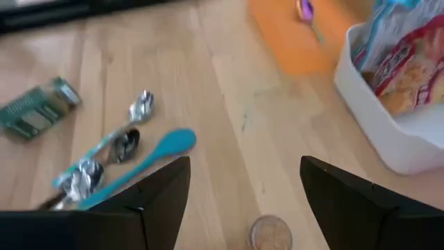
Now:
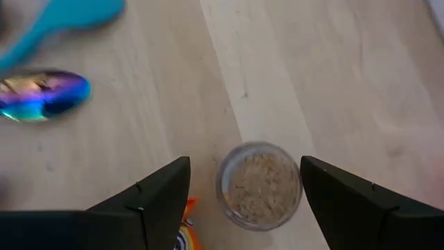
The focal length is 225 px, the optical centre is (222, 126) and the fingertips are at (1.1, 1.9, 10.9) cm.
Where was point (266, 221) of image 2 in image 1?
out of view
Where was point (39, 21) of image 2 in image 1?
[158, 148]
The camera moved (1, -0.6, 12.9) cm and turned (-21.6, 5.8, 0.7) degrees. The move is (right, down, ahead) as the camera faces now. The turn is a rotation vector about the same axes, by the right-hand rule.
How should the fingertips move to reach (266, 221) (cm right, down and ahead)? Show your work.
Same point in image 1: out of view, so can't triangulate
Depth by eye ≈ 9.1 cm
Right of the camera = (x − centre x) × depth / focal length = (266 − 222) × 9.1 / 225 = 1.8 cm
Down from the camera = (y − centre y) × depth / focal length = (221 − 126) × 9.1 / 225 = 3.8 cm
From the fingertips = (right, down, depth) − fingertips = (1.8, 3.8, 9.1) − (1.1, 1.9, 10.9) = (0.7, 1.9, -1.8) cm
Would the fingertips close on that exact spot? maybe
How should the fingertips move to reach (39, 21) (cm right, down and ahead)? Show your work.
Same point in image 1: (158, 148)
Lens distortion: small
Without the rotation = (158, 148) rotated by (21.6, -5.8, -0.7) degrees = (129, 62)
Disparity in x = 129 − 39 = 90 px
Pixels from centre = 129 − 222 = -93 px
Depth = (focal length × move right − pixels from centre × move ahead) / disparity = (225 × 1 − (-93) × 12.9) / 90 = (225 − (-1199.7)) / 90 = 1424.7 / 90 = 15.8 cm
Right of the camera ≈ -13.1 cm
Down from the camera ≈ -7.5 cm
From the fingertips = (right, down, depth) − fingertips = (-13.1, -7.5, 15.8) − (1.1, 1.9, 10.9) = (-14.2, -9.4, 4.9) cm
Would the fingertips close on that exact spot? no
